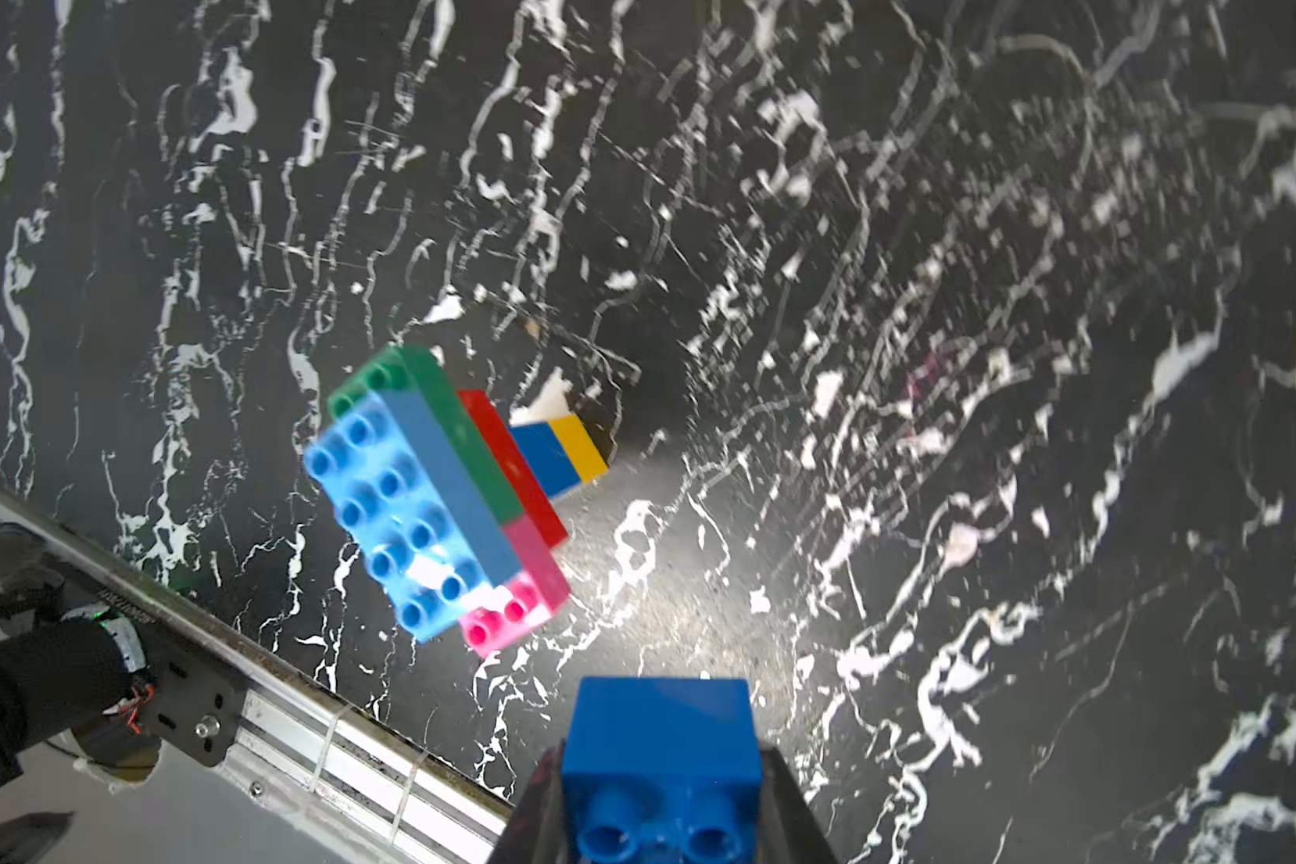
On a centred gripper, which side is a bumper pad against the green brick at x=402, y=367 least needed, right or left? Right
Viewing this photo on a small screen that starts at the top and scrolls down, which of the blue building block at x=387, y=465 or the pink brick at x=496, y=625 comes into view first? The blue building block
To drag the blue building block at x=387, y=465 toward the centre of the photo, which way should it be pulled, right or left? Right
